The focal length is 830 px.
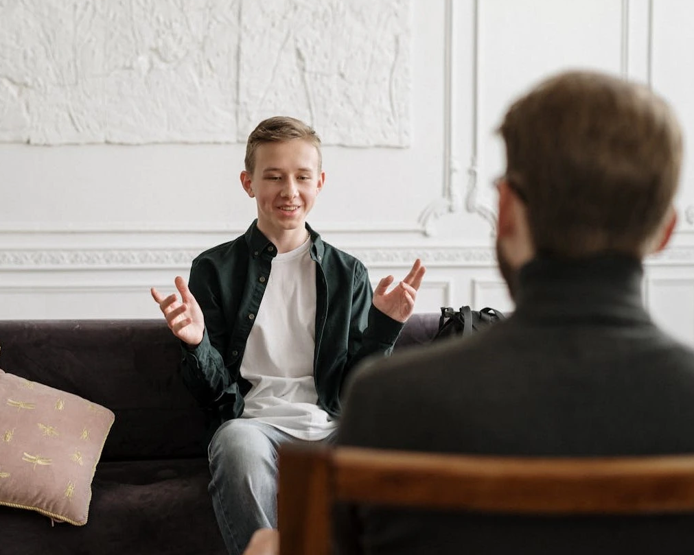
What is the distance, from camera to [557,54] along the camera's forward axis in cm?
424

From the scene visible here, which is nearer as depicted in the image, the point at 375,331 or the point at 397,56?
the point at 375,331

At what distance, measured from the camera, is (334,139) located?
398cm

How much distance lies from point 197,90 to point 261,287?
1943 millimetres

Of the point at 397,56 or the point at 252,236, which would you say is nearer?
the point at 252,236

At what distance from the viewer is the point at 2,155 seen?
12.4ft

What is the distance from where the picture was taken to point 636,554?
2.23 feet

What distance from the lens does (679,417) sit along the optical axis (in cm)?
70

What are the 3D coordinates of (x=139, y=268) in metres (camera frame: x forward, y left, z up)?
(3.86, 0.97, 0.04)

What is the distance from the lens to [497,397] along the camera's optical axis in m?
0.69

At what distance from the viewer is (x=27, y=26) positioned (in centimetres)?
376

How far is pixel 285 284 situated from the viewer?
2.27 m

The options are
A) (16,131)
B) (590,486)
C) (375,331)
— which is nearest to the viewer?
(590,486)

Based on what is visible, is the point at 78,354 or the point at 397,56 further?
the point at 397,56

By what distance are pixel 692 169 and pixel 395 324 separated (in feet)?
9.85

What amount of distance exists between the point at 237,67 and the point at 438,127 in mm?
1024

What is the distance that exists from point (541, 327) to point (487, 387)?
83 mm

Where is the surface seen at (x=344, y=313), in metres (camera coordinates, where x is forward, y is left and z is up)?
(2.21, 0.01, -0.10)

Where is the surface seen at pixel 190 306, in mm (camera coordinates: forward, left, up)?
(1926, 364, -67)

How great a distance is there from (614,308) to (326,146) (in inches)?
131

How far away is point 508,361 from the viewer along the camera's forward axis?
2.33ft

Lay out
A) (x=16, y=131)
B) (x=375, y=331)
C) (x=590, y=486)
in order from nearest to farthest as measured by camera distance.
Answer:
(x=590, y=486), (x=375, y=331), (x=16, y=131)

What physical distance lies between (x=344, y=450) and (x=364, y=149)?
347 centimetres
